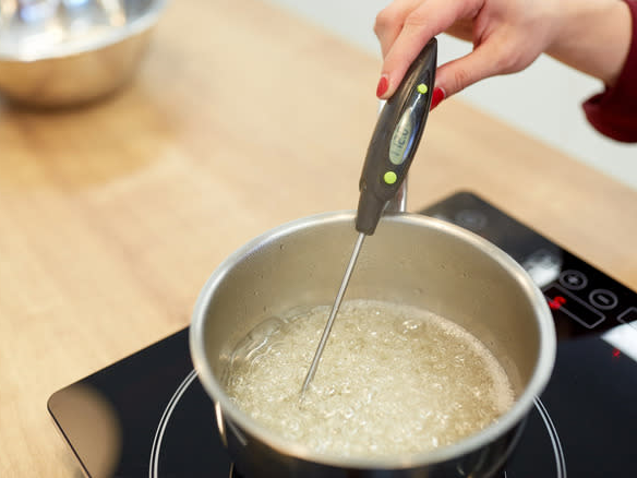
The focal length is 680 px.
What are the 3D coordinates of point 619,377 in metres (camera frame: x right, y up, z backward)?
(0.26, -0.12, -0.60)

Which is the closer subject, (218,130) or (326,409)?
(326,409)

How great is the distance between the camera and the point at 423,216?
55 cm

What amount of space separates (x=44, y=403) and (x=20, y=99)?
21.9 inches

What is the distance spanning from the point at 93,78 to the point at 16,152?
150mm

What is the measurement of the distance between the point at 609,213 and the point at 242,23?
0.76 meters

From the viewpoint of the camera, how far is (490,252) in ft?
1.69

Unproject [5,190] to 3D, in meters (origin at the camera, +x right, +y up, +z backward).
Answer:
(-0.41, 0.06, -0.89)

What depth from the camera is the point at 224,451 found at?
21.5 inches

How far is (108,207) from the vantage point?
0.85 m

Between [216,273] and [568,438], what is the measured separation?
31 centimetres

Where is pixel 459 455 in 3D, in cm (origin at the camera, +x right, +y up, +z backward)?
(8, -12, -37)

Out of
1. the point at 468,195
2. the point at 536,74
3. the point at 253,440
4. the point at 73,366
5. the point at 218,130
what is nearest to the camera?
the point at 253,440

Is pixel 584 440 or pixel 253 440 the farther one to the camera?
pixel 584 440

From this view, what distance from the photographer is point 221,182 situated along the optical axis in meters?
0.89

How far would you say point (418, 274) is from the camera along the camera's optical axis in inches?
23.0

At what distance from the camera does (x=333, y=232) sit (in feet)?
1.82

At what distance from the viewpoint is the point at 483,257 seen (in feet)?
1.71

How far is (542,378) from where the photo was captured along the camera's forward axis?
403 millimetres

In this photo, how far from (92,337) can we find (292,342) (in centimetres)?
23

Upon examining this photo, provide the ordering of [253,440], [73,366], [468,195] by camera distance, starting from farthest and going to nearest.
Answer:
[468,195] > [73,366] > [253,440]

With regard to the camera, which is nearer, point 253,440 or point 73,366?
point 253,440

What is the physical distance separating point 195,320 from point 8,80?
26.3 inches
